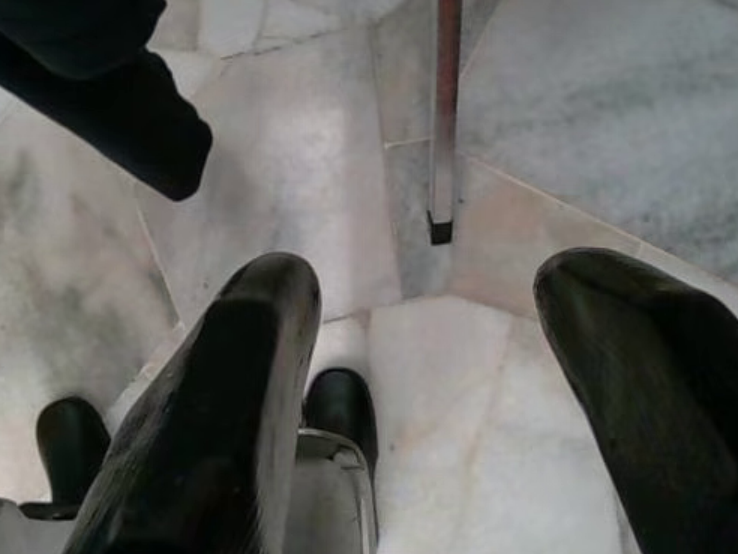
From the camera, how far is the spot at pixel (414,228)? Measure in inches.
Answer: about 26 inches
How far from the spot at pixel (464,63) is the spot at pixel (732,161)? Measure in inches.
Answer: about 12 inches
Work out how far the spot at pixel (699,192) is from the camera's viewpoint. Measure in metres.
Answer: about 0.67 metres
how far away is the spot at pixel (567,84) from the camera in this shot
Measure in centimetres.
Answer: about 68 centimetres
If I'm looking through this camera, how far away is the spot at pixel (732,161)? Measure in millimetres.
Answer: about 675 millimetres
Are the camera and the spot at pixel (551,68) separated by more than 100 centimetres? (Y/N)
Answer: N
